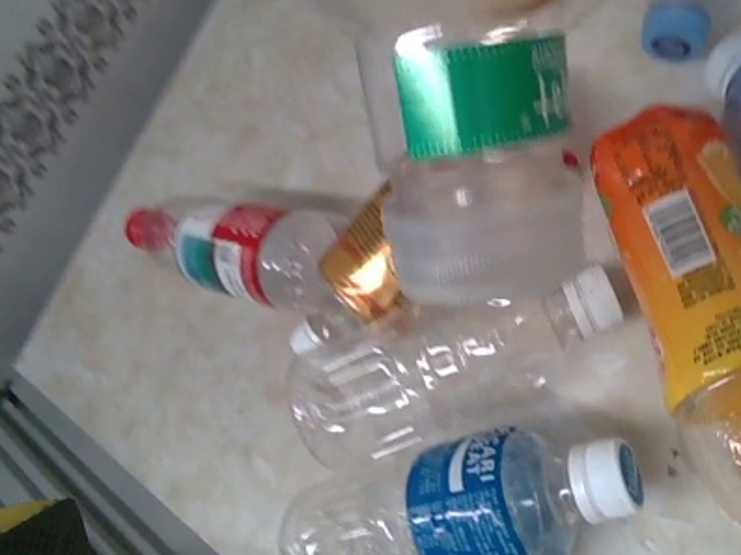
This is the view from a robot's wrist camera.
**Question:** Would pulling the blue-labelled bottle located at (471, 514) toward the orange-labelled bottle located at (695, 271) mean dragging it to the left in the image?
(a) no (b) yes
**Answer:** (a)

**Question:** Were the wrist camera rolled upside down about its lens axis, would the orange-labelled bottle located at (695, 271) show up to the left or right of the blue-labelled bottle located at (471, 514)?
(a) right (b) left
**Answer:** (b)

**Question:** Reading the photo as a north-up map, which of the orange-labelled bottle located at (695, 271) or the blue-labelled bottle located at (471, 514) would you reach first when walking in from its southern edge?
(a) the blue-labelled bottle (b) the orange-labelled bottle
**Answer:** (a)

